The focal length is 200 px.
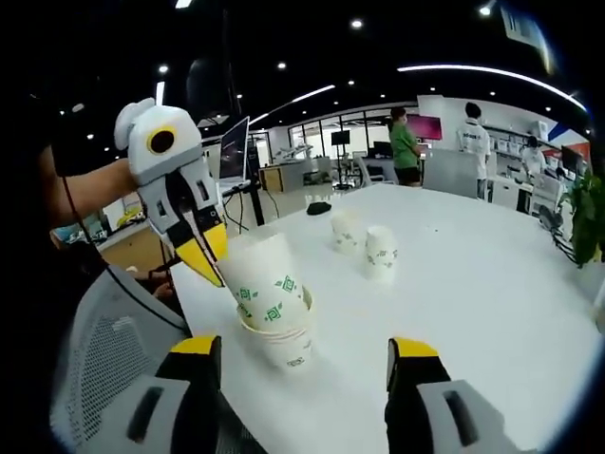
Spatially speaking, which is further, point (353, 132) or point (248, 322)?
point (353, 132)

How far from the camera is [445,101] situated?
316.4 centimetres

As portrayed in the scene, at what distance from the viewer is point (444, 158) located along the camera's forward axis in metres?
1.20

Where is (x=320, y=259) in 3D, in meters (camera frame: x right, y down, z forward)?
(0.040, 0.072, 0.432)

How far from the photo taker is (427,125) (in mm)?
2279

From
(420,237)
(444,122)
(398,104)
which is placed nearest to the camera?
(420,237)

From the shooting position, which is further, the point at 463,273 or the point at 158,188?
the point at 463,273

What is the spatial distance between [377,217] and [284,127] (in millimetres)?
5833

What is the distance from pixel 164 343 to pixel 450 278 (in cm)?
48.6

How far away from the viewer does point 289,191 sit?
17.140 ft

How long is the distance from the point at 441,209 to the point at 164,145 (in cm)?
83.7

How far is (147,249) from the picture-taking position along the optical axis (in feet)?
4.67

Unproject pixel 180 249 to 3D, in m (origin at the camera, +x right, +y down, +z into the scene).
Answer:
(-0.103, 0.017, 0.146)

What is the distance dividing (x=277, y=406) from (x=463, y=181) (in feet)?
5.38

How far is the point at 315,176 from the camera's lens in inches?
211.95

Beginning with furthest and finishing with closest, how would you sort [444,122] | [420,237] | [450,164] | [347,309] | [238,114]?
[444,122] → [450,164] → [238,114] → [420,237] → [347,309]

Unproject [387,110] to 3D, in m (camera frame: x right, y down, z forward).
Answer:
(2.374, -3.383, 4.648)

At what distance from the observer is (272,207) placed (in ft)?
13.24

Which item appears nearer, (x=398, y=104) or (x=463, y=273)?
(x=463, y=273)

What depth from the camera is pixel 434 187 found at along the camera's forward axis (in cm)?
129.0

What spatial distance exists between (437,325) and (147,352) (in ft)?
1.28

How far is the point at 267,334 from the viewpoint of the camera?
0.487 ft

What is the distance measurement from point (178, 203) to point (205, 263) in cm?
7.6
